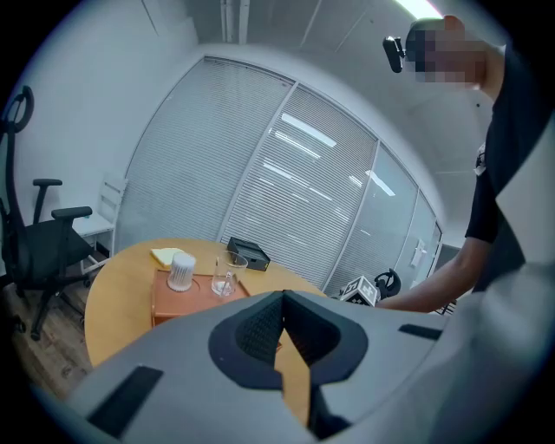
Q: Could you figure out which of the box at (169,303) and pixel (262,131) is farther away?
A) pixel (262,131)
B) the box at (169,303)
A: A
Q: So how far is pixel (278,197) from the box at (169,303)?
A) 94.8 centimetres
B) 55.9 centimetres
A: A
Q: Camera distance of pixel (278,197)?
A) 103.7 centimetres
B) 494.3 centimetres
C) 47.5 centimetres
D) 226.4 centimetres
A: A
